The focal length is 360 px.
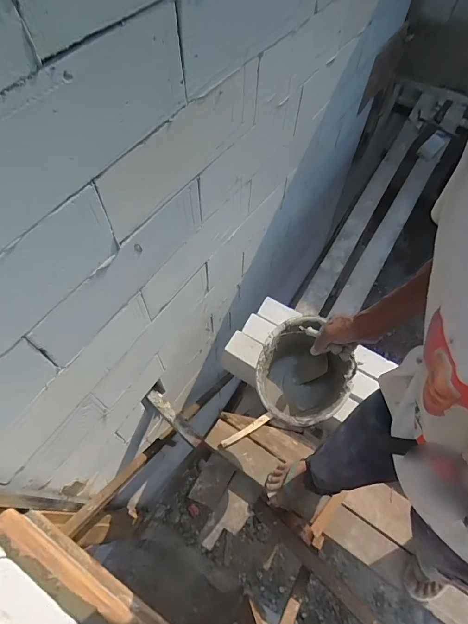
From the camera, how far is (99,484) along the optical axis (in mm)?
1551

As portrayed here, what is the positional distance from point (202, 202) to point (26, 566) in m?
0.99

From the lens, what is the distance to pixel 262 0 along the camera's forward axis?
83.5 cm

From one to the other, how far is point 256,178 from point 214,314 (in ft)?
2.25

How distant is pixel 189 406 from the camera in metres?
2.08

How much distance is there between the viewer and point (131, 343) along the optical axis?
120.8cm

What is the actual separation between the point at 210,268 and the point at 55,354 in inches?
27.58

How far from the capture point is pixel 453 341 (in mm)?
287

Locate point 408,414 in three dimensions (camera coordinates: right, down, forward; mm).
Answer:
(241, 141, 498)

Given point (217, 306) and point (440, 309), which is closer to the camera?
point (440, 309)

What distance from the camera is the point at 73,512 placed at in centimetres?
129.2

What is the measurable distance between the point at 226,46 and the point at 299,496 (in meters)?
1.37

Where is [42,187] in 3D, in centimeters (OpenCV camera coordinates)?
(-34.3, -22.4, 64.6)

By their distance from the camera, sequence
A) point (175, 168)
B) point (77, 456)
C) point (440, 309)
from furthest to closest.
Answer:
point (77, 456) > point (175, 168) > point (440, 309)

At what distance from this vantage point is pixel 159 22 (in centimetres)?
65.3

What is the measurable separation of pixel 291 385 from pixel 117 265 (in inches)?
24.28

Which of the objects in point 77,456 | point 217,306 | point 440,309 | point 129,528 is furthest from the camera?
point 129,528

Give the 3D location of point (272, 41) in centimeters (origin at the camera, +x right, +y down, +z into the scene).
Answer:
(10.1, -71.7, 95.3)

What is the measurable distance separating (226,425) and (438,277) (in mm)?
1182

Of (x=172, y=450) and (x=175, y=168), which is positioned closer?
(x=175, y=168)

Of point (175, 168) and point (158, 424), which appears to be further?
point (158, 424)

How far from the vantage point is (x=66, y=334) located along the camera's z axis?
887 millimetres

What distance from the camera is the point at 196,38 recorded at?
28.75 inches
